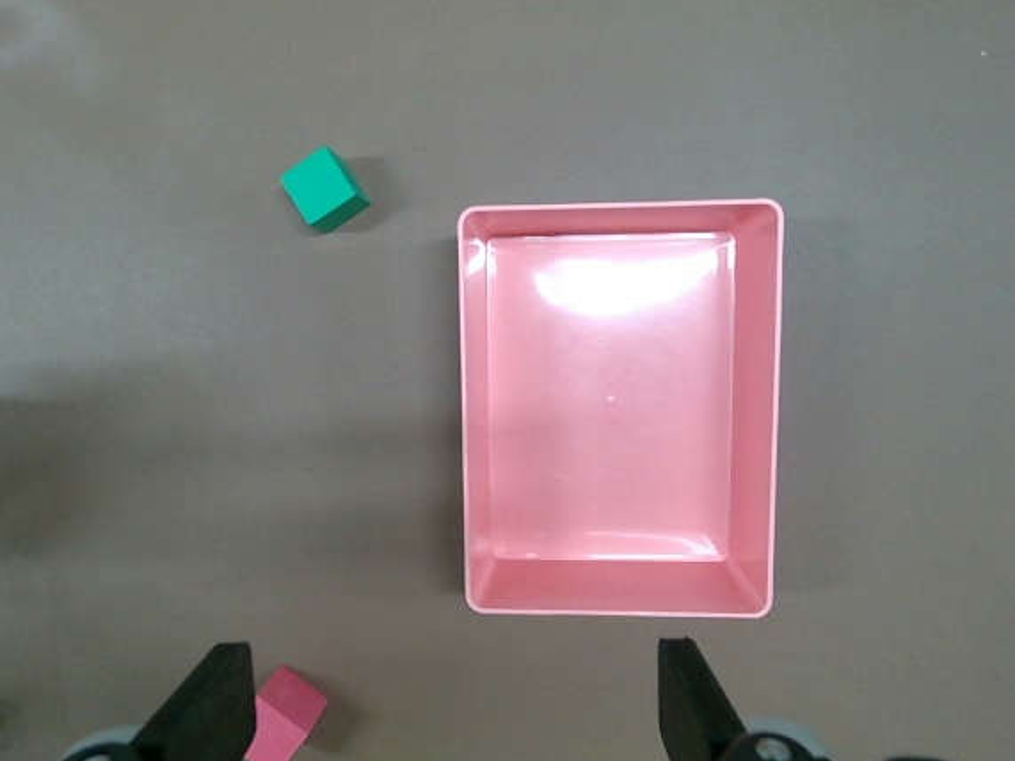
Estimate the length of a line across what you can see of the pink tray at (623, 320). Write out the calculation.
True span ~ 32.5 cm
Edge pixels: (620, 205), (620, 614)
Apparent span = 614 - 205 = 409 px
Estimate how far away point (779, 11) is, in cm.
57.2
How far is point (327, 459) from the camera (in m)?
0.655
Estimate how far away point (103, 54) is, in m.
0.626
